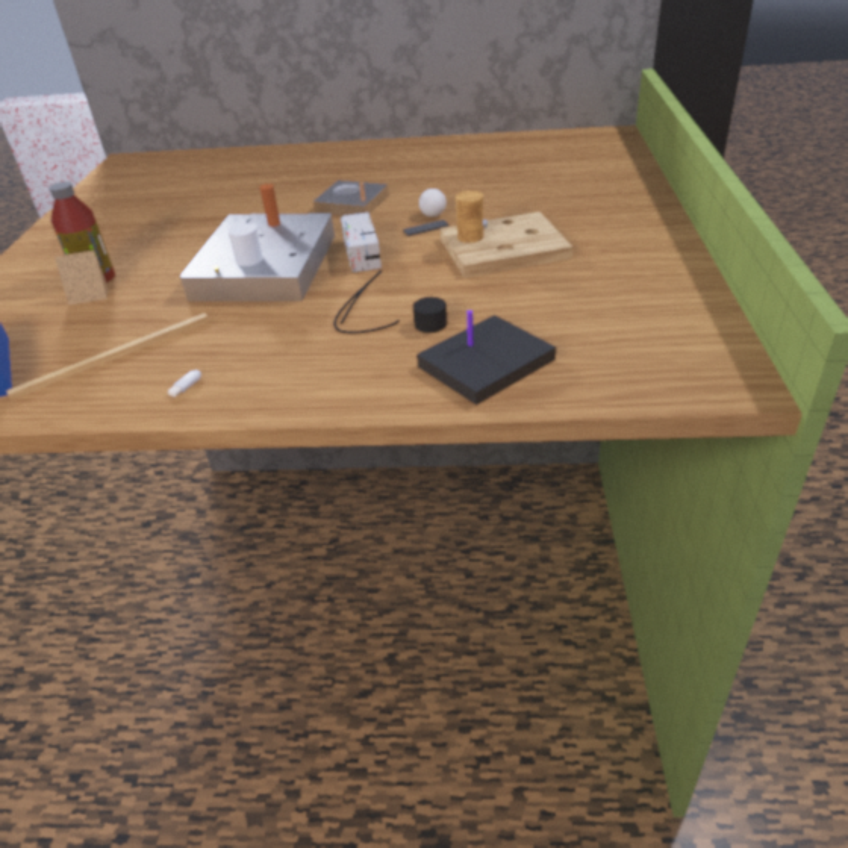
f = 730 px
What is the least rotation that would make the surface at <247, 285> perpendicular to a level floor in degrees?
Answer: ~1 degree.
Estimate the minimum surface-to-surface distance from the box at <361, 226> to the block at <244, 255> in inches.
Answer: ~0.8 in.
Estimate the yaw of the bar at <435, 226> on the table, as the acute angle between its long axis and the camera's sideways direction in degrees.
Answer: ~23 degrees.
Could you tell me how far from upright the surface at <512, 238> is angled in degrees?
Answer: ~88 degrees.
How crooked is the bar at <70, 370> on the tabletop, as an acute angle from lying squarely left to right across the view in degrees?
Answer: ~38 degrees.
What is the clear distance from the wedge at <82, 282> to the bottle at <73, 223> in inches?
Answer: ~0.7 in.
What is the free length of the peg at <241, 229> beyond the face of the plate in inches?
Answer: ~1.8 in.
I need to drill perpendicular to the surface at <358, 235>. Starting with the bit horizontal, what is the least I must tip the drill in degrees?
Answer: ~90 degrees.
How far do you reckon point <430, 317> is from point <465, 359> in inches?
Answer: ~3.8 in.
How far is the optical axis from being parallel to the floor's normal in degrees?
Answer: ~51 degrees.
